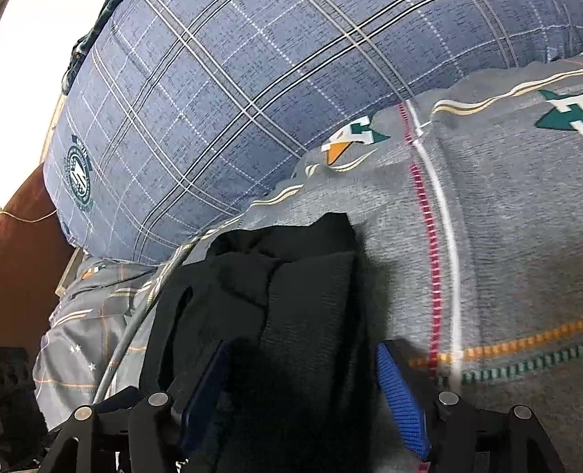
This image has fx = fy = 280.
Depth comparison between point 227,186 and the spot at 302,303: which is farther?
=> point 227,186
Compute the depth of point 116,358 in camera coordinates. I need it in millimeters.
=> 345
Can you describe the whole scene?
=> A crumpled black cloth sits on a grey fabric surface decorated with red, white, orange and green stitching. Behind it is a blue-grey padded fabric shape with crossing lines of stitching, and something reddish-brown is at the left edge. Black gripper parts with screws and blue pieces show along the bottom.
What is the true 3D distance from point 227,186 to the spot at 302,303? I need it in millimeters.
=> 315
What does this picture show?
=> A bunched-up black cloth rests on grey stitched fabric, with dark gripper parts at the bottom of the view.
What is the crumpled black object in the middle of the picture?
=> A piece of black cloth
